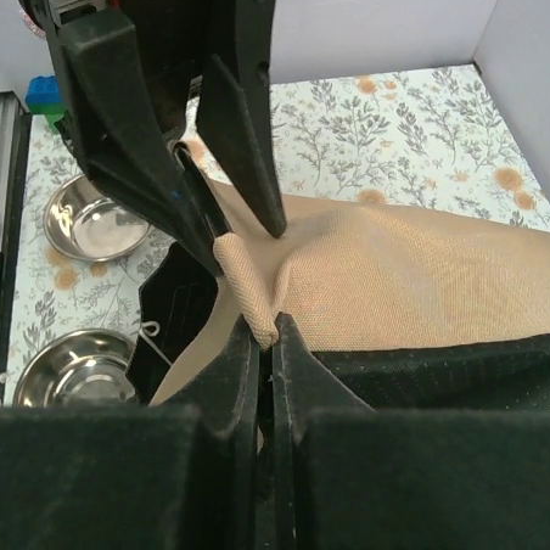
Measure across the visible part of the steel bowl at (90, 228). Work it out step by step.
True size ~ 12.0 cm
Edge pixels: (51, 199), (126, 254)
Apparent size = sqrt((126 - 51)**2 + (254 - 199)**2) = 93 px
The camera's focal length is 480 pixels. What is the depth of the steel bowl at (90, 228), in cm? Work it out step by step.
Distance from the camera = focal length * true size / apparent size = 480 * 12.0 / 93 = 61.9 cm
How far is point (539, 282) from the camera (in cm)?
24.2
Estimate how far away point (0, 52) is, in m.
0.664
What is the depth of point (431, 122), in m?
0.716
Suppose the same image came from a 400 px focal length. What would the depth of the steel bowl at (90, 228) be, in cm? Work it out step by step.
Distance from the camera = focal length * true size / apparent size = 400 * 12.0 / 93 = 51.6 cm
